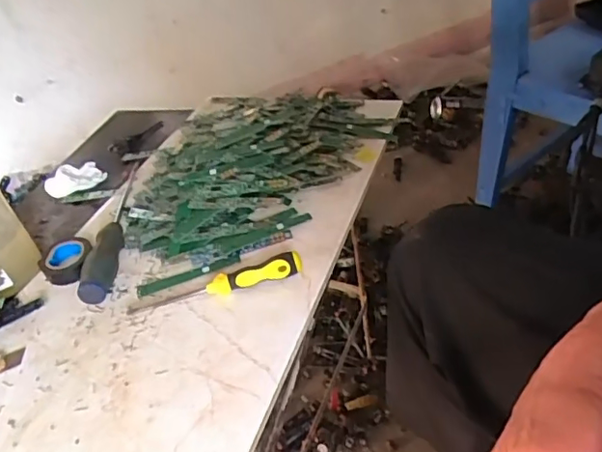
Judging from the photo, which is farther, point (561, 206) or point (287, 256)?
point (561, 206)

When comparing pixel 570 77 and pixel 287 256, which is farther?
pixel 570 77

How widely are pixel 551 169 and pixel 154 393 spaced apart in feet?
3.05

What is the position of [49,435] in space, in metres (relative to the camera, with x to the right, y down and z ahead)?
(-0.187, 0.155, 0.402)

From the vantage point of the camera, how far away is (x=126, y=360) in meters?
0.45

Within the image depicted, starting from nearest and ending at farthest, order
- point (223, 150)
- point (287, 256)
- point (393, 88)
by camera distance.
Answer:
point (287, 256) → point (223, 150) → point (393, 88)

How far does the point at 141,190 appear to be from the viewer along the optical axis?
62.7cm

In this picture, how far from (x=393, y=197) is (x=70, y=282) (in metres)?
0.75

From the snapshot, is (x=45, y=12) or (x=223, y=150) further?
(x=45, y=12)

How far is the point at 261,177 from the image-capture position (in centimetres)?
56.7

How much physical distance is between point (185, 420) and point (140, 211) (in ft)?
0.86

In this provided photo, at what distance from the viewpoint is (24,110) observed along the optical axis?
49.60 inches

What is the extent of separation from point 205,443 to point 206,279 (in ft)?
0.53

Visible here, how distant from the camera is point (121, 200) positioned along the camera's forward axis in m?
0.63

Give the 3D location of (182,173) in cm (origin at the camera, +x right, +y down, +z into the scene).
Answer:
(-12.9, -5.7, 59.1)

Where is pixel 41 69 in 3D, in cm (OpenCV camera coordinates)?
(-58.7, -35.6, 123.0)

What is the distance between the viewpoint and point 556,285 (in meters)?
0.38

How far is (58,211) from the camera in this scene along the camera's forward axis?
64.0cm

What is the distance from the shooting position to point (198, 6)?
1.34 meters

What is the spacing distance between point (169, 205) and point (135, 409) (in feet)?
0.72

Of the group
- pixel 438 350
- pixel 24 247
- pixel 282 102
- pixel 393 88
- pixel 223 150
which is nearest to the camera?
pixel 438 350

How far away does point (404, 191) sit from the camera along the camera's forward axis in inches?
45.33

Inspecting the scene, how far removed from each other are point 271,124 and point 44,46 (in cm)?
84.3
